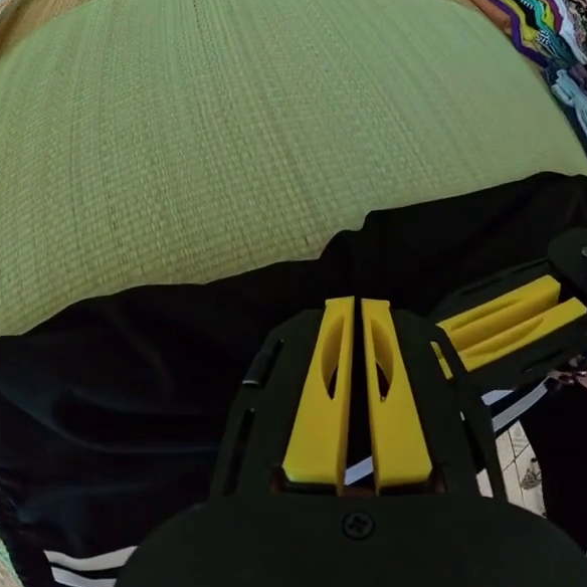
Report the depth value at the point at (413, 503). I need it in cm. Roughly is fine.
Roughly 4 centimetres.
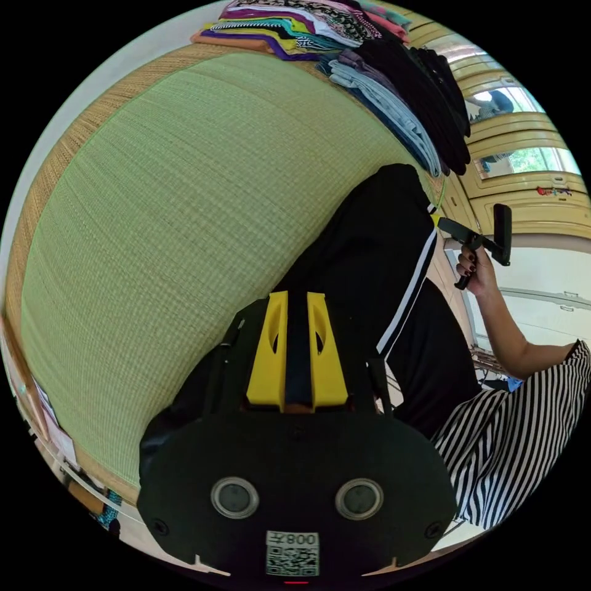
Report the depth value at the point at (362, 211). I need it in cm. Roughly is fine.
Roughly 25 centimetres.
